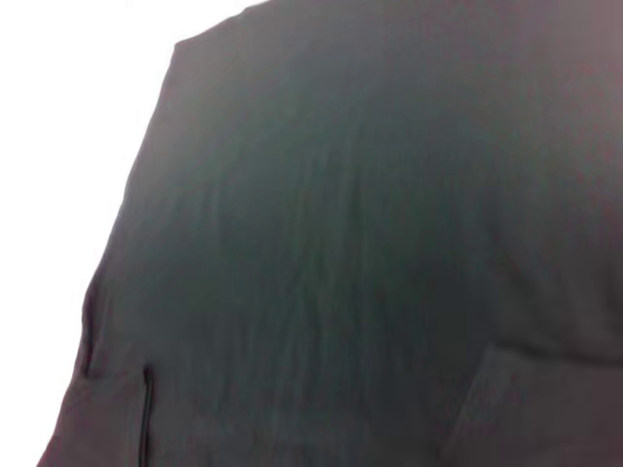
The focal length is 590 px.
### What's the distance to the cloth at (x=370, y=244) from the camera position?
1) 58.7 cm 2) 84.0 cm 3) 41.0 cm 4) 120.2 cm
3

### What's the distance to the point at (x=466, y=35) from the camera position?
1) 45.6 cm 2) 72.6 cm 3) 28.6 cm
1

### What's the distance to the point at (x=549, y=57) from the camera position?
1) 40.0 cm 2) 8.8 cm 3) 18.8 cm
1

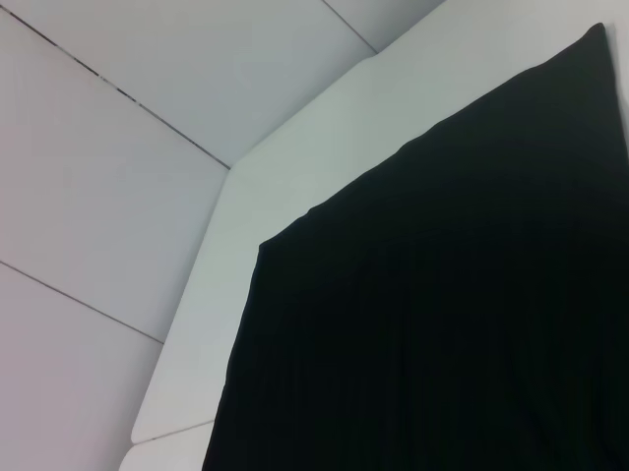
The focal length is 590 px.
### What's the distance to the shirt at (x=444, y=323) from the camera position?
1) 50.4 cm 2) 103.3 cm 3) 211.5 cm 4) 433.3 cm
1

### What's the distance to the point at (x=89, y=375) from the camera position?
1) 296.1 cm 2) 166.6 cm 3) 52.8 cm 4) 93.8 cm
4

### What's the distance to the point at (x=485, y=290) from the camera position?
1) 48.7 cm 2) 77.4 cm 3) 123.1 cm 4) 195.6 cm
1

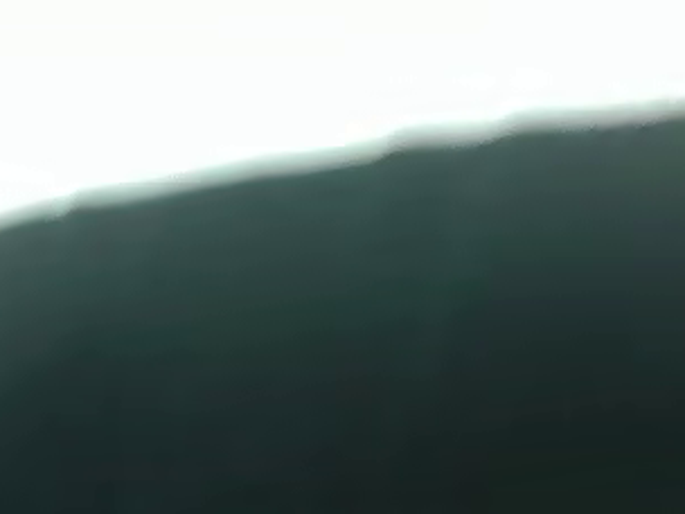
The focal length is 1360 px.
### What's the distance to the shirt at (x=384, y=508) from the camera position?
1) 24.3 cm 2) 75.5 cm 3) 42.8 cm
3

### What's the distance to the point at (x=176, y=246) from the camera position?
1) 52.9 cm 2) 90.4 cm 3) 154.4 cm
1

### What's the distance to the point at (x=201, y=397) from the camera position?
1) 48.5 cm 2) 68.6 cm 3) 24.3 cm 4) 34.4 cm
1

